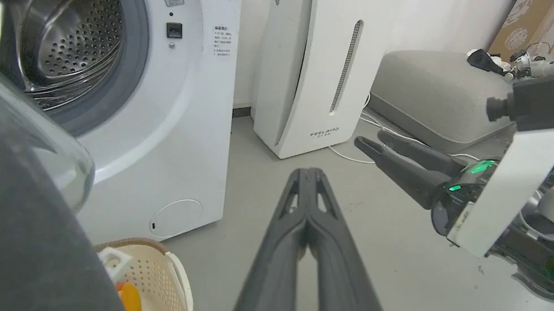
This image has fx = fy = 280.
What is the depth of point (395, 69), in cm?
130.7
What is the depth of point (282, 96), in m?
0.882
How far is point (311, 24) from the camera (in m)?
0.724
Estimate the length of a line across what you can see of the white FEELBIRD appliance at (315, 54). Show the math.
Actual size ≈ 40.4 cm
Endpoints: (261, 45), (378, 66)
Size in pixels = √((378 - 261)² + (66 - 45)²) = 119 px
